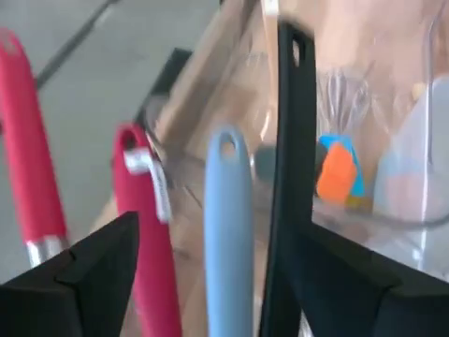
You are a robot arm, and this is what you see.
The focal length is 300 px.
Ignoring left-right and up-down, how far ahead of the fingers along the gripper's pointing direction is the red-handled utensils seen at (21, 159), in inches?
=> About 2.1 inches.
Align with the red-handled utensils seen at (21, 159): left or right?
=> Easy: left.
